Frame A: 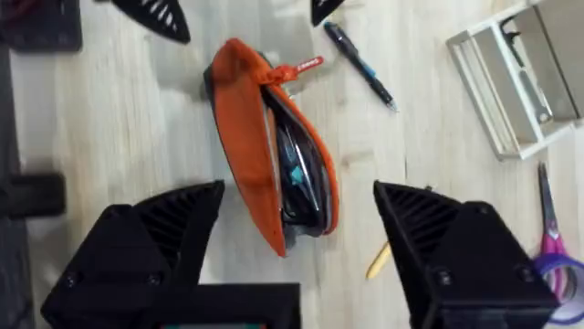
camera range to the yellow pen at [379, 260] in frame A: 43.5 centimeters
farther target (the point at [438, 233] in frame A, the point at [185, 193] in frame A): the point at [185, 193] in frame A
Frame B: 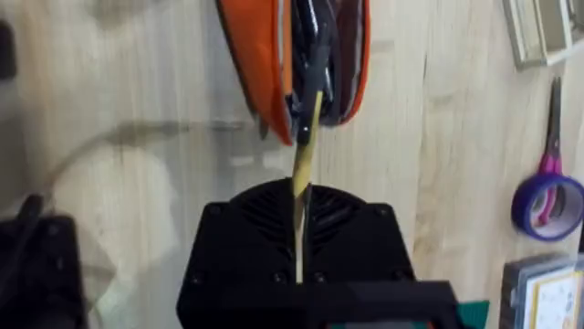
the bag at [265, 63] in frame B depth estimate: 27.5 centimeters
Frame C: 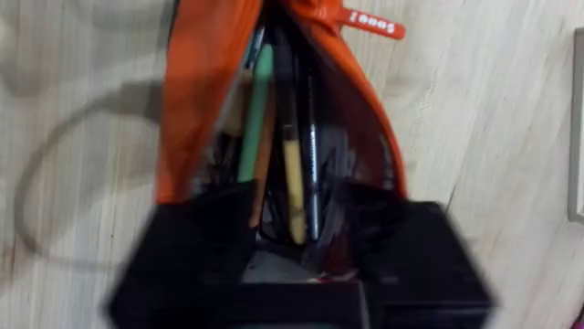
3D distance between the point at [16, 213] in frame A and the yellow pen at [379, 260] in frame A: 40.8 centimeters
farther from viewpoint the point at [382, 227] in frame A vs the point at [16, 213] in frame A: the point at [382, 227] in frame A
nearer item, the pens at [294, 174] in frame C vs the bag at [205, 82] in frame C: the bag
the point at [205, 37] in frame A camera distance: 39.4 centimeters
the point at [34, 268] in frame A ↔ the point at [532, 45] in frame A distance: 67.5 centimeters
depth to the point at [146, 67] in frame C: 22.5 centimeters
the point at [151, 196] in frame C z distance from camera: 24.6 centimeters
